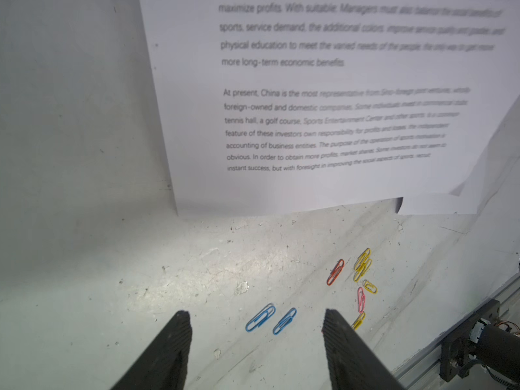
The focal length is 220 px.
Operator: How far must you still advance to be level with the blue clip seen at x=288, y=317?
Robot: 67 millimeters
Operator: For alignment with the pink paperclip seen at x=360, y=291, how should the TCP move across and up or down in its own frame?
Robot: right: 119 millimeters, down: 107 millimeters
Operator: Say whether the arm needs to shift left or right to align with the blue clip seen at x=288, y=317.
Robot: right
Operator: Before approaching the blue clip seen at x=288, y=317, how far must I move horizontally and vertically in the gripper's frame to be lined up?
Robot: right: 34 millimeters, down: 92 millimeters
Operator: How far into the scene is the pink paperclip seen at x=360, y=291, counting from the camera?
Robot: 239 millimeters
